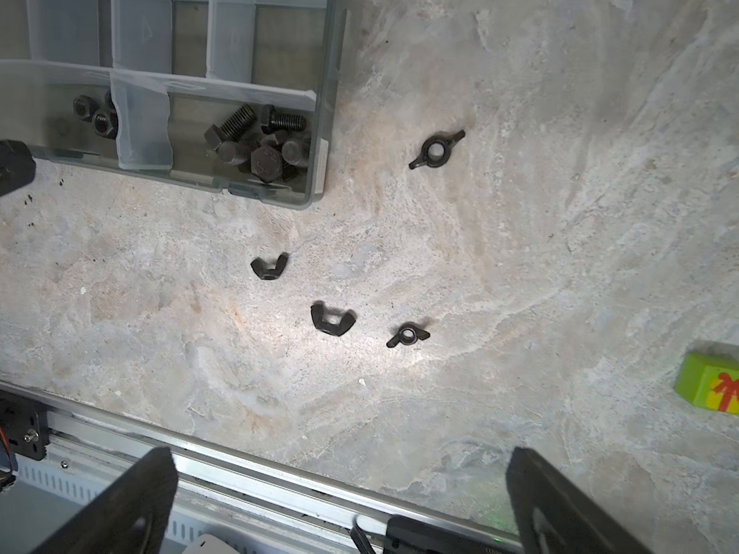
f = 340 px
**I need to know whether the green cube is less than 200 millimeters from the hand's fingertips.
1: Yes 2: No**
2

